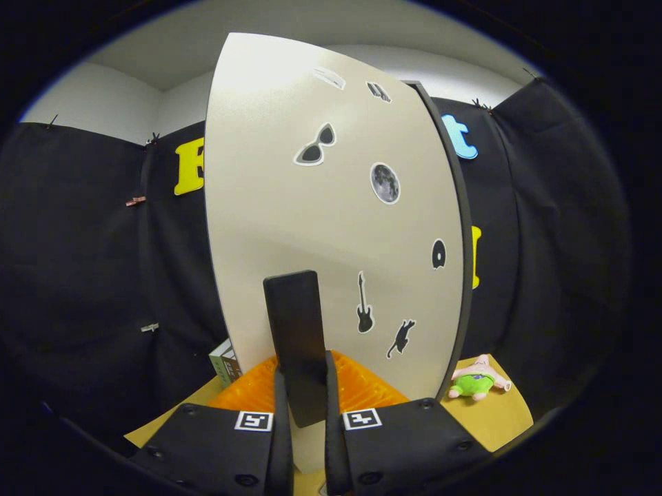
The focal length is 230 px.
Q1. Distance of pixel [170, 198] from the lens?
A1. 87.1 cm

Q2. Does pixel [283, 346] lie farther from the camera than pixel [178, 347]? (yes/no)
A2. no

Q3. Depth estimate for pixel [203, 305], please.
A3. 90.5 cm

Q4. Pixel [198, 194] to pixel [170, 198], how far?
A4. 17.8 cm

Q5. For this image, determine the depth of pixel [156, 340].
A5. 82.3 cm

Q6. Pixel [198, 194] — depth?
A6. 87.0 cm

